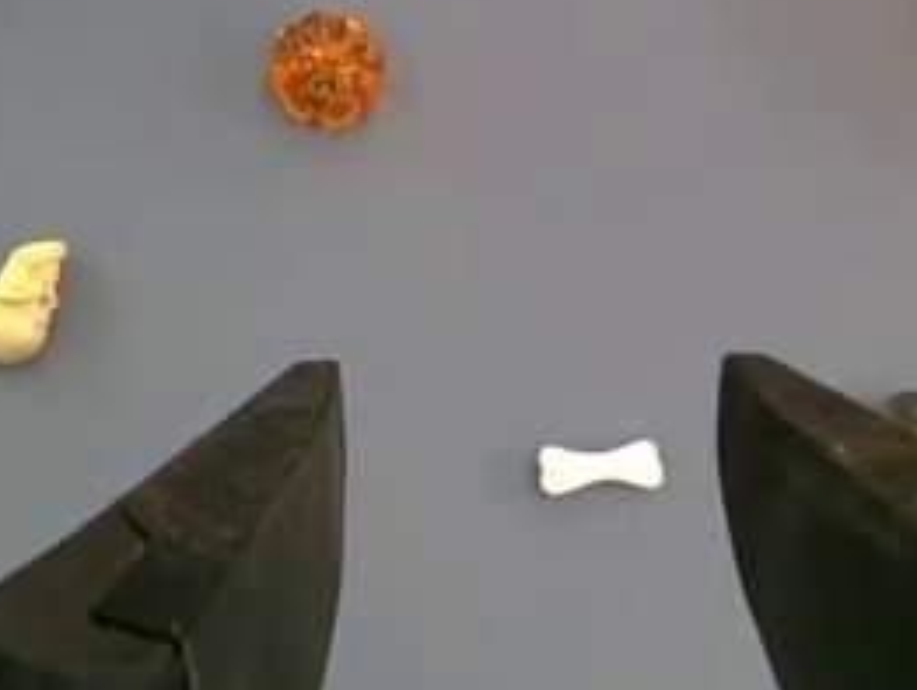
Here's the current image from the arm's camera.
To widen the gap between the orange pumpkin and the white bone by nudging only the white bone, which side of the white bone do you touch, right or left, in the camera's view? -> left
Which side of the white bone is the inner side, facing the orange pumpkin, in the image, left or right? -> left
